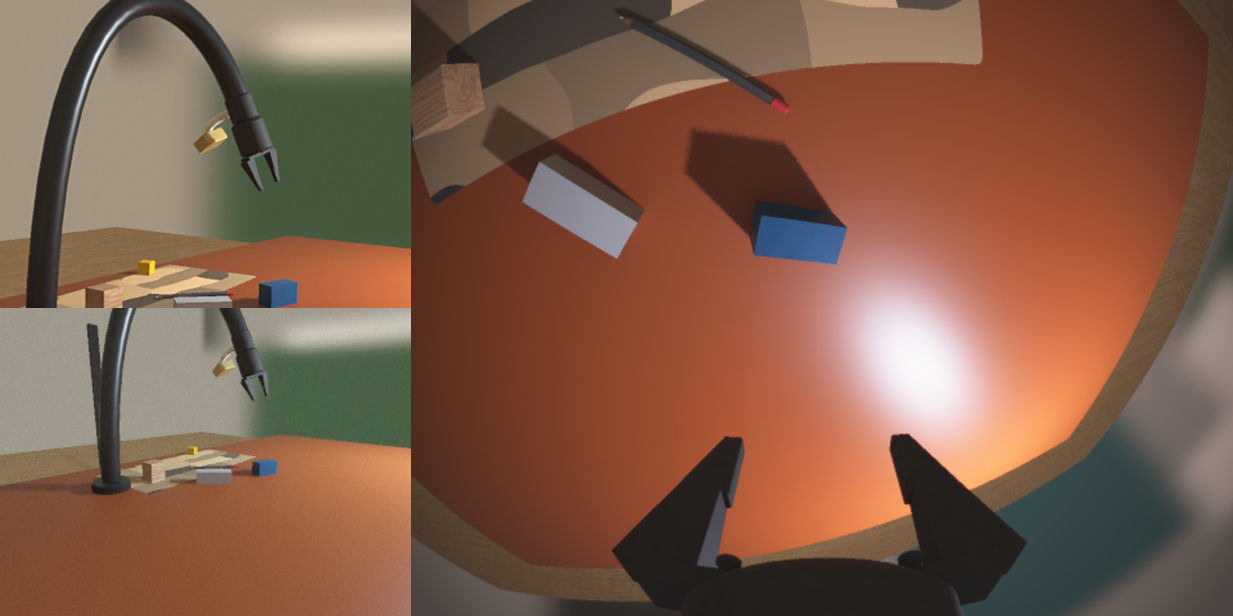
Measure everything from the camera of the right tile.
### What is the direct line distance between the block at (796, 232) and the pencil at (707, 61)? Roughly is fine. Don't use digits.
fourteen centimetres

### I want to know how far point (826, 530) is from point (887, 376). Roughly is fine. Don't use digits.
fifty-one centimetres

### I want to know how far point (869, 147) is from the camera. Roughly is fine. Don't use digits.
twenty-eight centimetres

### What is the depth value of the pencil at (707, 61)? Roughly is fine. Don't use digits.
twenty centimetres

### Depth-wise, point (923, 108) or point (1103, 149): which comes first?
point (923, 108)

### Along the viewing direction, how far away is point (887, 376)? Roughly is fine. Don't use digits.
forty-four centimetres

